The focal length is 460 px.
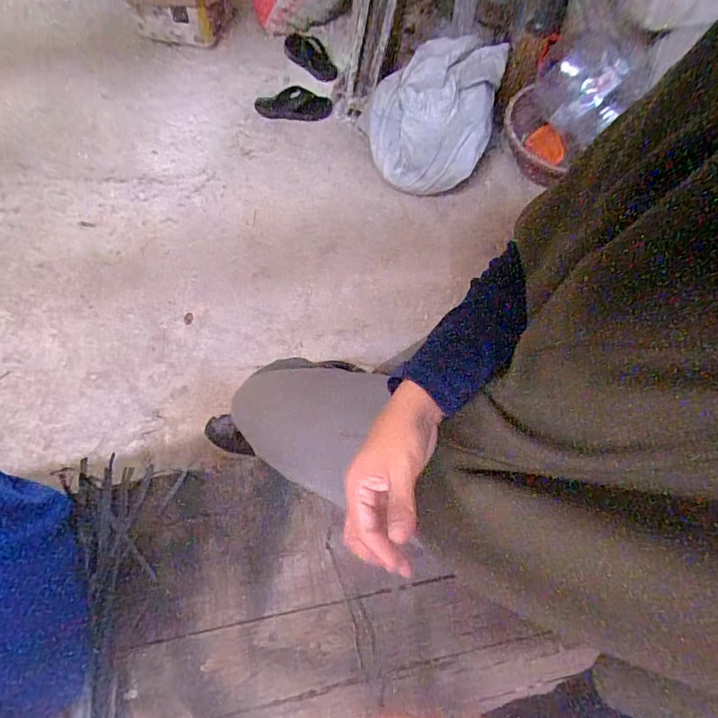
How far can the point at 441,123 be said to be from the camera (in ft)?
4.833

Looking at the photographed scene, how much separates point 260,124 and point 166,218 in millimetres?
495

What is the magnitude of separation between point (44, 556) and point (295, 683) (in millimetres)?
304

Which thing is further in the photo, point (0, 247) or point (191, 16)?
point (191, 16)

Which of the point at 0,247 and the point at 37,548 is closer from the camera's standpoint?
the point at 37,548

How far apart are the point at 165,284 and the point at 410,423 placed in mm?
1170

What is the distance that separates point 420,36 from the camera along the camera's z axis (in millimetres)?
1887

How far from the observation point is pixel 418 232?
4.751 feet

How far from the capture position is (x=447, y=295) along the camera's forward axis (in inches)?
52.14

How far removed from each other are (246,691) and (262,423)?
28.0 cm

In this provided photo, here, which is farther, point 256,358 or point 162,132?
point 162,132

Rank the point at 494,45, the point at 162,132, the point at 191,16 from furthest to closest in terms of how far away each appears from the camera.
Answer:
the point at 191,16, the point at 162,132, the point at 494,45

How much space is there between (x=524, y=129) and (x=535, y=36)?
321 mm

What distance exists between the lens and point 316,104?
1717 mm

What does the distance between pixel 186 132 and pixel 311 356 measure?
974 millimetres

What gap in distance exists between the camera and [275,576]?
21.32 inches

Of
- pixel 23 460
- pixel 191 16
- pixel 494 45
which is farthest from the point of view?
pixel 191 16

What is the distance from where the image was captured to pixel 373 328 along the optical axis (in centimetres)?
129.5

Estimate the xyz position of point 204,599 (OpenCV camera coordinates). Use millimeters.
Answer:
(-177, 275, 530)

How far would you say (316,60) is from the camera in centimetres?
178.1

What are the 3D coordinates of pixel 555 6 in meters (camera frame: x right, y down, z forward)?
(0.626, -1.125, 1.478)

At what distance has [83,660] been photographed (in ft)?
1.617

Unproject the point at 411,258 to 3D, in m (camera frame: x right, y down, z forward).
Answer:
(0.159, -0.304, 1.408)
